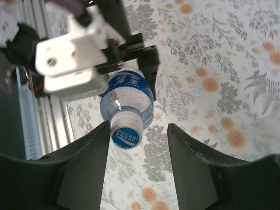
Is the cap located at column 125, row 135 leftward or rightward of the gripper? Left.
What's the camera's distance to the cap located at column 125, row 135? 15 centimeters.
